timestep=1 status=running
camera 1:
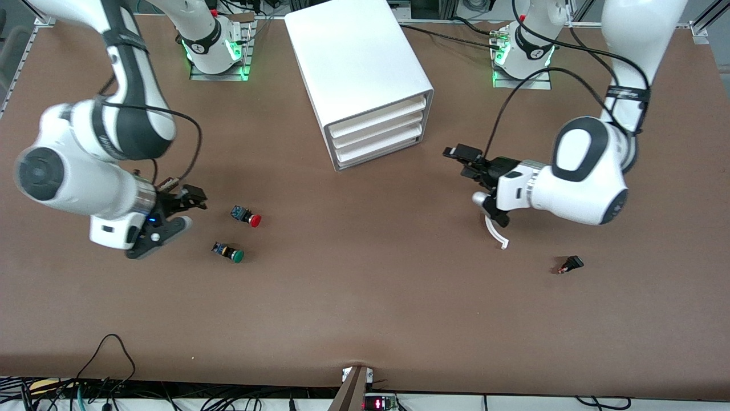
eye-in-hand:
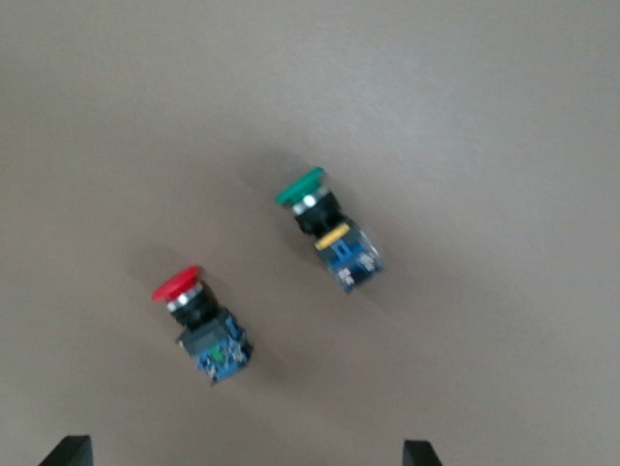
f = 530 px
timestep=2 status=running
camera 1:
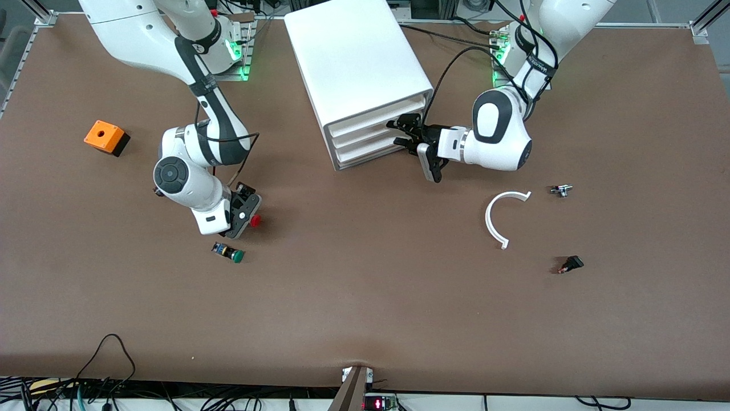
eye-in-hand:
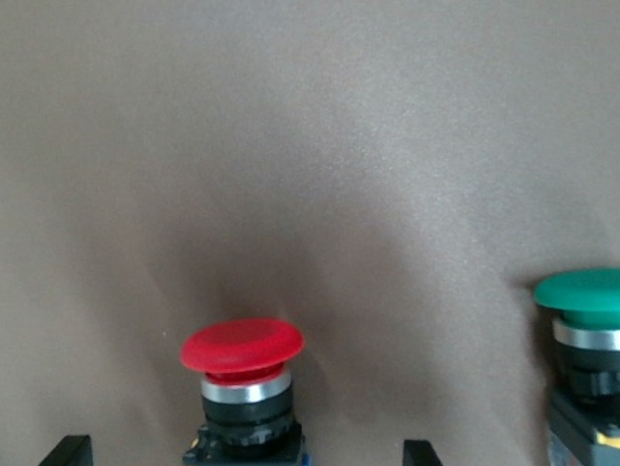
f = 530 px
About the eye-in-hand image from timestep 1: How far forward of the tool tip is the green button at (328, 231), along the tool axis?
177 millimetres.
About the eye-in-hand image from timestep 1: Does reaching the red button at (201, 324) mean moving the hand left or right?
Left.
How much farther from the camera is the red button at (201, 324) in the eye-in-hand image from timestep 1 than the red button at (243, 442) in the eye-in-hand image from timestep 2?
205 millimetres.
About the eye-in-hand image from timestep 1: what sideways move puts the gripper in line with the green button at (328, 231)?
Right by 38 millimetres.
